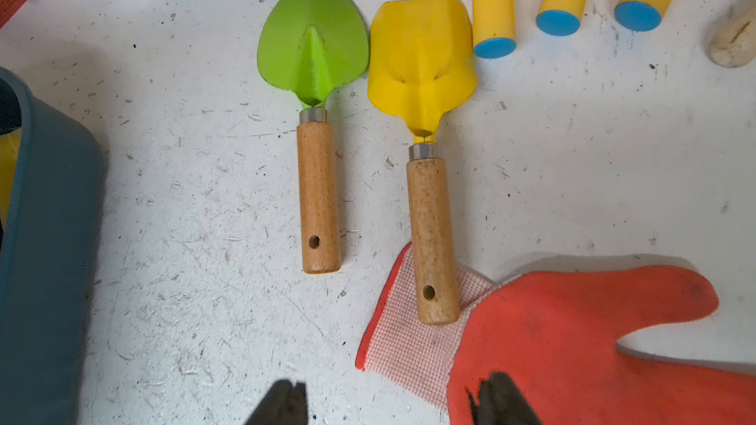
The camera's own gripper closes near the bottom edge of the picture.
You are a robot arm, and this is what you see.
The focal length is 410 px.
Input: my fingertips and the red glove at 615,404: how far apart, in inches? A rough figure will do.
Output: 6 in
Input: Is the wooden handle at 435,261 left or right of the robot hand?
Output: right
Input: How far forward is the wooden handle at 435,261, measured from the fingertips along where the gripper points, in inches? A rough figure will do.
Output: 4 in
